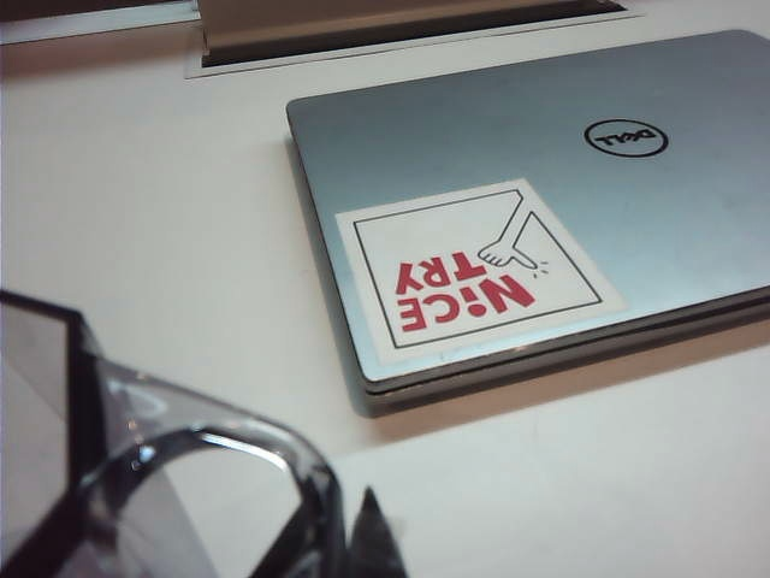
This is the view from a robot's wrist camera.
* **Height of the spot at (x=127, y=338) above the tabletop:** 0 inches
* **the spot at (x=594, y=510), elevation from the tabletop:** 0 inches
